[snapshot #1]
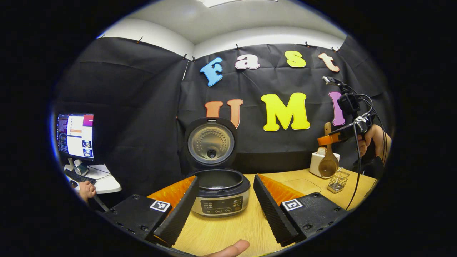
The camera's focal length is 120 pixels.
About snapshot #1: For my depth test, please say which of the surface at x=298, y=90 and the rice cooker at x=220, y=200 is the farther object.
The surface at x=298, y=90
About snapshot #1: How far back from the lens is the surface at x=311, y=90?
58.5 centimetres
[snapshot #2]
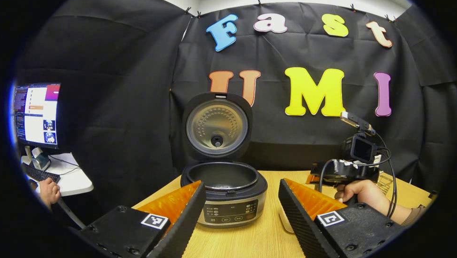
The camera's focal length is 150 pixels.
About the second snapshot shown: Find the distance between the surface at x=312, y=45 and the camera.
60.7 centimetres
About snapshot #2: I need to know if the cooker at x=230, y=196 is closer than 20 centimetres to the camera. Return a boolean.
False
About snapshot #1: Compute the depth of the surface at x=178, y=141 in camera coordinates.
91.4 centimetres
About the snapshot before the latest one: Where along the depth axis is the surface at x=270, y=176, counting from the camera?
65.7 centimetres
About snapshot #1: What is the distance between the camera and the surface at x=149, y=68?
67.5 centimetres
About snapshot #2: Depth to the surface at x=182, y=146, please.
92.5 centimetres
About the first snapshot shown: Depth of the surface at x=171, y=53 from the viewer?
84.1 centimetres
